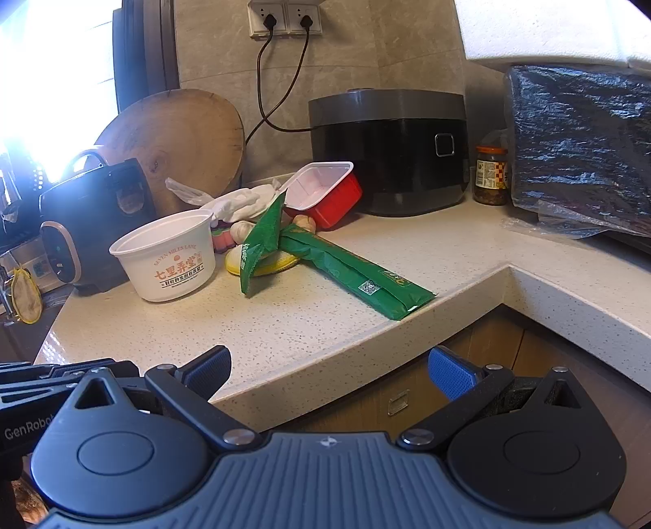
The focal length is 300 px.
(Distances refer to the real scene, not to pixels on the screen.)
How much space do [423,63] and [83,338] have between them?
870 millimetres

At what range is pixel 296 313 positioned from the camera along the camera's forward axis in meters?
0.279

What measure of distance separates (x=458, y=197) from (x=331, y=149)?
0.257 meters

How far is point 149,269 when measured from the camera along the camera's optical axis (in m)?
0.291

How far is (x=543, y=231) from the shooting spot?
37.0cm

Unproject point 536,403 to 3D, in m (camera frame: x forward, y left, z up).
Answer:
(0.061, -0.055, -0.034)

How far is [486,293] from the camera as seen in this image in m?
0.294

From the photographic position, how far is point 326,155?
558 millimetres

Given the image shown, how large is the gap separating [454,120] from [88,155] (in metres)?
0.618

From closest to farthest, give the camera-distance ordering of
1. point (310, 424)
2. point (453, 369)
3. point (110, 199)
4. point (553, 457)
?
point (553, 457) < point (453, 369) < point (310, 424) < point (110, 199)

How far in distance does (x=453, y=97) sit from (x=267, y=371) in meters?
0.510

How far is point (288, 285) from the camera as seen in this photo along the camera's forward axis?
1.095 ft

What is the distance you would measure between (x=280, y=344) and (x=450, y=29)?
0.737 m

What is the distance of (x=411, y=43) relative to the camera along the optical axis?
1.949ft

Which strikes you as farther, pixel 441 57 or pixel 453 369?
pixel 441 57

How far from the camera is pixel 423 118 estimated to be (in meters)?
0.423

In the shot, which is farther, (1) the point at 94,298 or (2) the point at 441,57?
(2) the point at 441,57

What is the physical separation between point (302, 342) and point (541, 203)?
1.304 feet

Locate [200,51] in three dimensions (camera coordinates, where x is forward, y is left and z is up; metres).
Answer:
(0.512, 0.306, 0.521)

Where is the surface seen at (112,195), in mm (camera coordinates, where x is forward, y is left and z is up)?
(338, 313, 112)

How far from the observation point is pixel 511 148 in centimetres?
40.3

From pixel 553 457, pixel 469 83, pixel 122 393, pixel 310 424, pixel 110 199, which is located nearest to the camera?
pixel 553 457

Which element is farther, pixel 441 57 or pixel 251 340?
pixel 441 57
